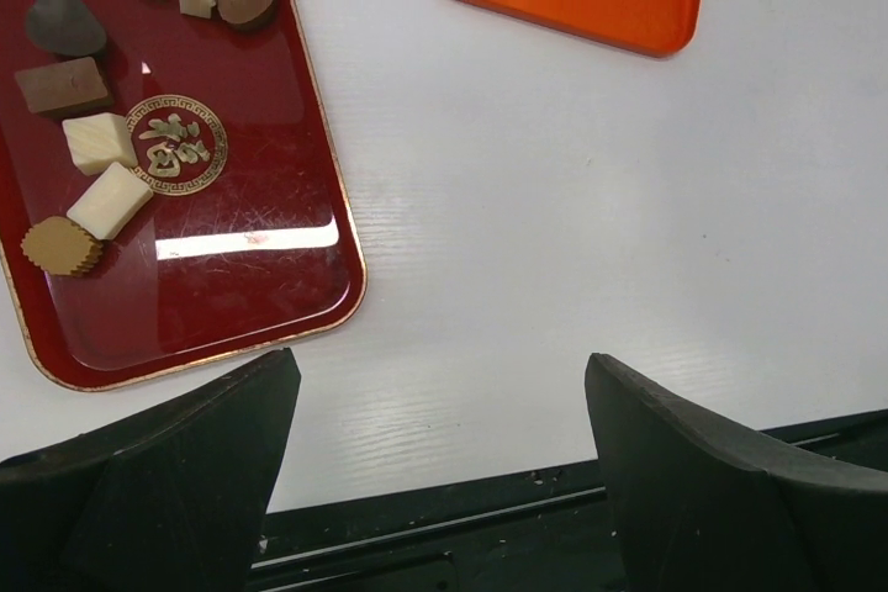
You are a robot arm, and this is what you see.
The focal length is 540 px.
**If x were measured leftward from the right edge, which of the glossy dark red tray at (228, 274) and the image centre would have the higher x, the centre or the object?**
the object

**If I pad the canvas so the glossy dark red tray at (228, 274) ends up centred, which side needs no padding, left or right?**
right

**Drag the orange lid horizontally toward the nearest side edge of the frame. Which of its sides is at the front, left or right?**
right

